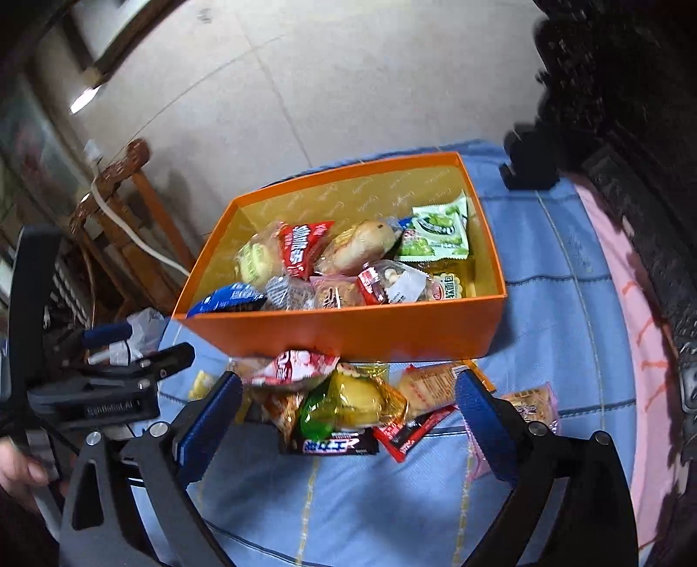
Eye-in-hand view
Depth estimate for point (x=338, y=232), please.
40 cm
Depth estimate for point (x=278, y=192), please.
35 cm
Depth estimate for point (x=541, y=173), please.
31 cm
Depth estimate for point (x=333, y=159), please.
48 cm
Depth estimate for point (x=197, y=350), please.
37 cm
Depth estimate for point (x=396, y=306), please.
18 cm
